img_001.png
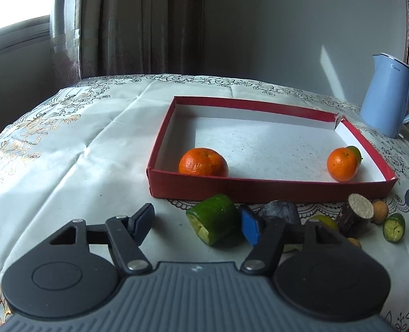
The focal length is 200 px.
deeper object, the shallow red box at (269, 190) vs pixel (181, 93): pixel (181, 93)
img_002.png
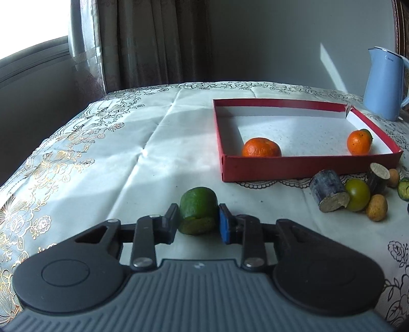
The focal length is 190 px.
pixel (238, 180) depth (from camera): 202 millimeters
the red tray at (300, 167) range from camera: 187 millimeters
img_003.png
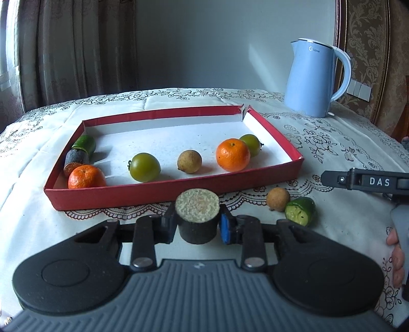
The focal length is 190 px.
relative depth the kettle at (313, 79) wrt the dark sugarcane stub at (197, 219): 320 millimeters
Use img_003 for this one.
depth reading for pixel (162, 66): 1116 millimeters
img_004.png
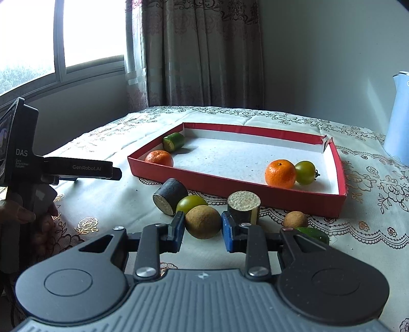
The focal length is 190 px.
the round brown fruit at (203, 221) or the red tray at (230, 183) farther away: the red tray
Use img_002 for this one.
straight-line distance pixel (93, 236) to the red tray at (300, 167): 198 millimeters
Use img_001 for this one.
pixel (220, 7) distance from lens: 931 millimeters
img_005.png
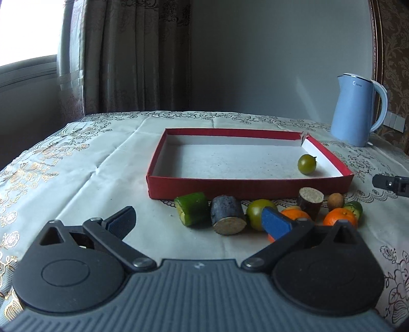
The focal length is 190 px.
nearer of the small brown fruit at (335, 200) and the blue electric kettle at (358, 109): the small brown fruit
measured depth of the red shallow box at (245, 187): 222 millimeters
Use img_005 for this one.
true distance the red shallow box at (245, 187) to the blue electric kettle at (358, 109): 530 millimeters
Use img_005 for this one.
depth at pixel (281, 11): 828 millimeters
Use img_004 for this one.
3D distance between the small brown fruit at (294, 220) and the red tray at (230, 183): 85 millimeters
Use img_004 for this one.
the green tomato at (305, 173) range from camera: 235 millimeters
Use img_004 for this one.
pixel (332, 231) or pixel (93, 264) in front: pixel (93, 264)
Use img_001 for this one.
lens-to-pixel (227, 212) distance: 139 millimeters
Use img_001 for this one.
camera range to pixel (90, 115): 310 millimeters
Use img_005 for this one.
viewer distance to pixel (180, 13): 1046 millimeters
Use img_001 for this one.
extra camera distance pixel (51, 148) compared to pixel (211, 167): 56 millimeters
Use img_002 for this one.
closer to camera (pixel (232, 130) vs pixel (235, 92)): pixel (232, 130)
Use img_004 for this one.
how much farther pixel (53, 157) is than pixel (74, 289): 120 millimeters
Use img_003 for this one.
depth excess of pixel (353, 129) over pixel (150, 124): 113 millimeters
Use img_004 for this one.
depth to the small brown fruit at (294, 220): 169 millimeters
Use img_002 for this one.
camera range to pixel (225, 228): 104 millimeters
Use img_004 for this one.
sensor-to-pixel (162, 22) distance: 689 millimeters
